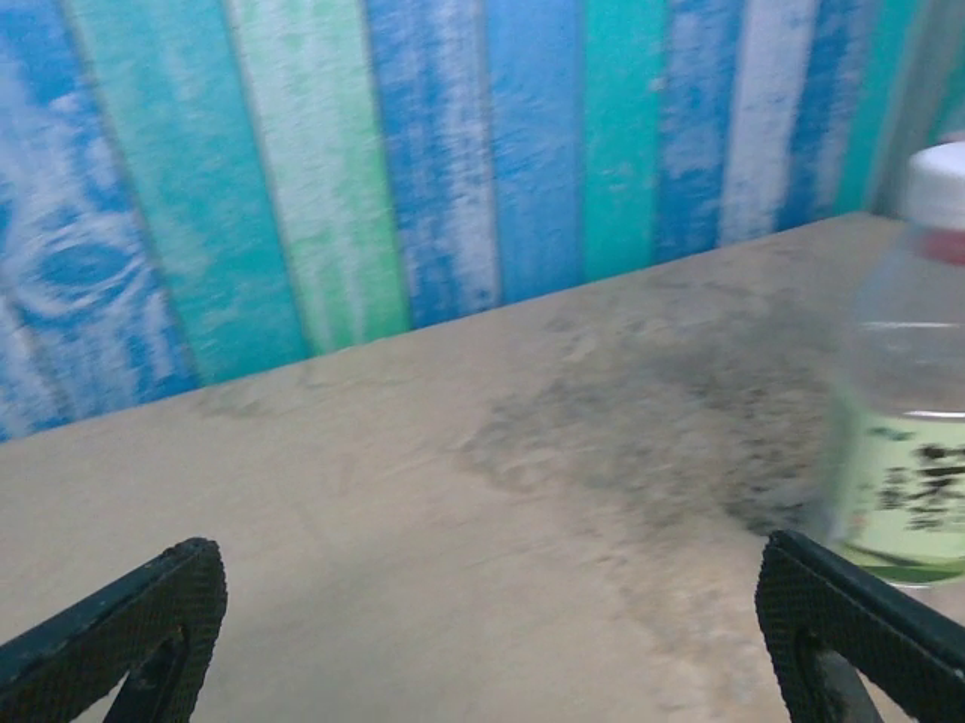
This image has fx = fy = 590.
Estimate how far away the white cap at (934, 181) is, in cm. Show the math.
Physical size ≈ 2.6 cm
Opposite edges: (934, 146), (934, 226)
Size in the image = 226 − 146 = 80 px
Depth = focal length × physical size / size in the image = 590 × 2.6 / 80 = 19.2 cm
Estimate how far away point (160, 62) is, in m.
0.393
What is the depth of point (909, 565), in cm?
24.4
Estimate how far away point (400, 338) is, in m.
0.528
